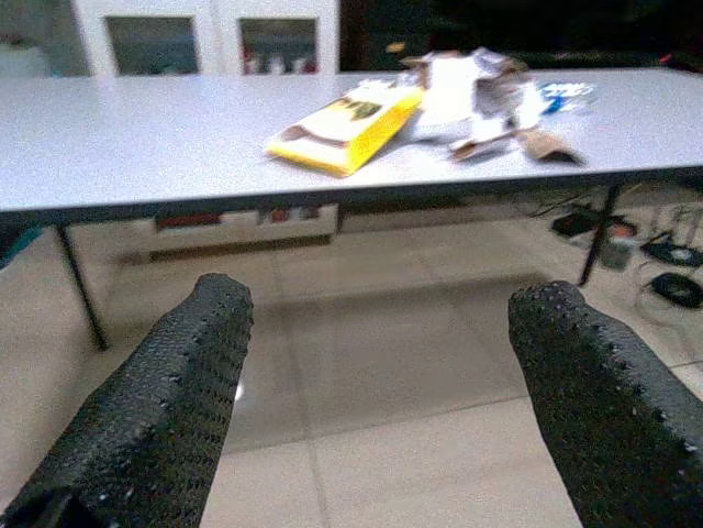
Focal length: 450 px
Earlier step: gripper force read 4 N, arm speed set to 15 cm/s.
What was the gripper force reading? The gripper force reading was 4 N.
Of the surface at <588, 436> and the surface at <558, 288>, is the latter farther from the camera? Yes
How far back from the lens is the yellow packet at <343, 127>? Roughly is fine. 51 centimetres
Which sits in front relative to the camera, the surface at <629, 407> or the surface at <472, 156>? The surface at <629, 407>
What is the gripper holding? Nothing
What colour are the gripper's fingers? The gripper's fingers are black.
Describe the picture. Two black textured gripper fingers are open in front of a table with a packet and some crumpled scraps on it, above a tiled floor.
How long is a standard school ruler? About 30 cm
